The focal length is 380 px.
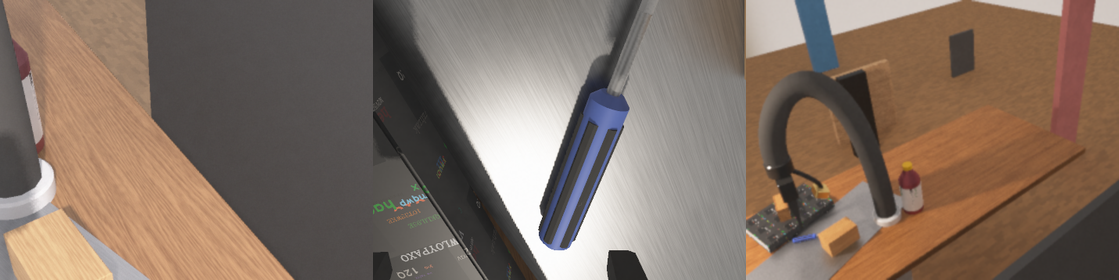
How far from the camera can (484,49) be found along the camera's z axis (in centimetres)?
12.5

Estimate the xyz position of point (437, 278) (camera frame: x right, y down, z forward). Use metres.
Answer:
(-0.044, 0.050, 0.134)

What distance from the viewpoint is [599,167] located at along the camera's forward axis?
13.3 centimetres

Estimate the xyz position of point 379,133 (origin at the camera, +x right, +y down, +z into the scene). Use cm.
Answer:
(-5.1, -0.2, 10.6)

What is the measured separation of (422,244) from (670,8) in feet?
0.373

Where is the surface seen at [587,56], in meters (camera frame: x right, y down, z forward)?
(0.010, -0.029, 0.129)

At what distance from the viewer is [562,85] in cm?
13.3

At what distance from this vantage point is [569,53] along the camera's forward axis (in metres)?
0.128

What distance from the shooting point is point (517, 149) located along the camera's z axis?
0.144 metres

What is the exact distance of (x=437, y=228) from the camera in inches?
4.86

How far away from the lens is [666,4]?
0.401 feet

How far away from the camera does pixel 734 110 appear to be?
5.60 inches

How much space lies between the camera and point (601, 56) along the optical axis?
12.9cm

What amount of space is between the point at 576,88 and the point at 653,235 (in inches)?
3.15
